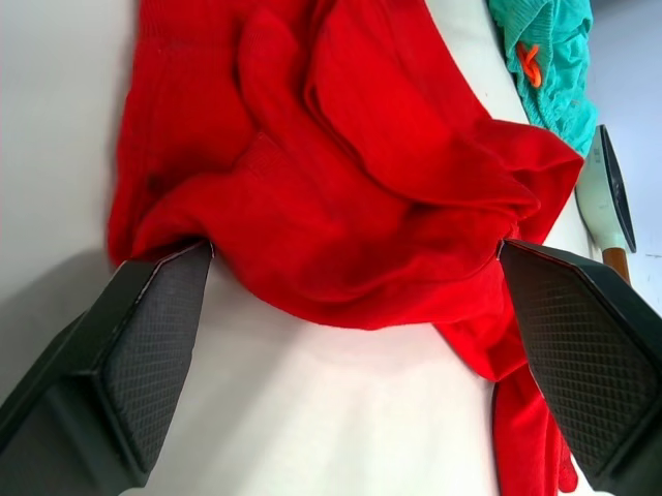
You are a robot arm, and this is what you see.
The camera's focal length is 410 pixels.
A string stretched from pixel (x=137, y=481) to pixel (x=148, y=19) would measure 10.1 cm.
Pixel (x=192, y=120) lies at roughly 9.8 cm from the camera.
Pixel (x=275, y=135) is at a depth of 11.2 cm.
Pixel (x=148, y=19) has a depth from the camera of 9.8 cm.
